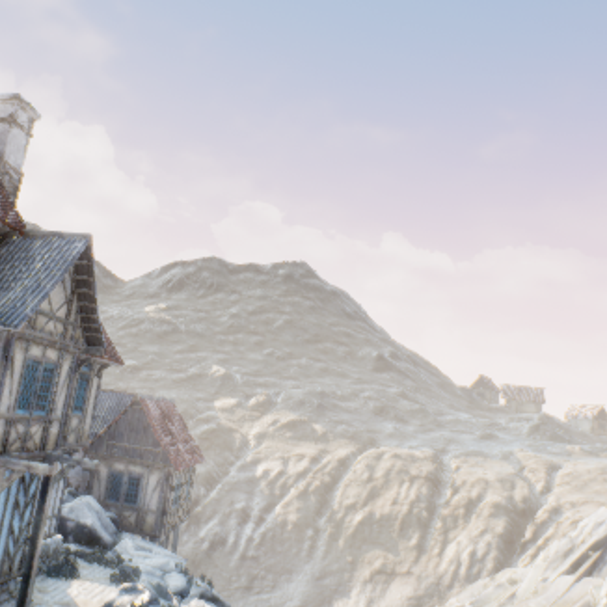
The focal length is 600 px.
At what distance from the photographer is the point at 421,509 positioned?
196ft

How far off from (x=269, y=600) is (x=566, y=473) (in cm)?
3569

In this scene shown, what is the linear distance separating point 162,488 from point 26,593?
1316 cm

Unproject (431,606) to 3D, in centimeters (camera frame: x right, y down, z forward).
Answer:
(841, 2115, 4872)

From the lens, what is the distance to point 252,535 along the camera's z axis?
179 ft

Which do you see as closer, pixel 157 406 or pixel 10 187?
pixel 10 187

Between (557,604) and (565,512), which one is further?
(565,512)

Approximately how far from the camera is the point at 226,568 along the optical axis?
50325 mm

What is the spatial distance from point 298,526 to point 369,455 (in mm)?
15575

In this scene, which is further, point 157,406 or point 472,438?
point 472,438

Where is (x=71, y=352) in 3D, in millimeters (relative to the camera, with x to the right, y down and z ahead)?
(-6879, 1414, 16999)

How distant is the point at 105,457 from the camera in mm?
28818

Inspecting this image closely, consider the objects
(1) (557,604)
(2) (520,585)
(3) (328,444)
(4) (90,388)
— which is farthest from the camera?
(3) (328,444)

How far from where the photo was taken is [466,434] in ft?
289

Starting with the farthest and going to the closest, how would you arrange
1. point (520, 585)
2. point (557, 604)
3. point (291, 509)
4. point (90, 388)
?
point (291, 509) > point (520, 585) > point (557, 604) > point (90, 388)

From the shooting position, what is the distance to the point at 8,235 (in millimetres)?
15722

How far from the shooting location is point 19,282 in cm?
1464

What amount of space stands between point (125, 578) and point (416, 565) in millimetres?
37004

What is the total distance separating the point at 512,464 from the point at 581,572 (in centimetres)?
3239

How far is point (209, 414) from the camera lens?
250 feet

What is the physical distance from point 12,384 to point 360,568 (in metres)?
44.2

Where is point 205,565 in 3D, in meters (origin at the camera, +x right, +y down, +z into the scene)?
(-8.32, 20.38, 50.31)

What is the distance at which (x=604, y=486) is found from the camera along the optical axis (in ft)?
211
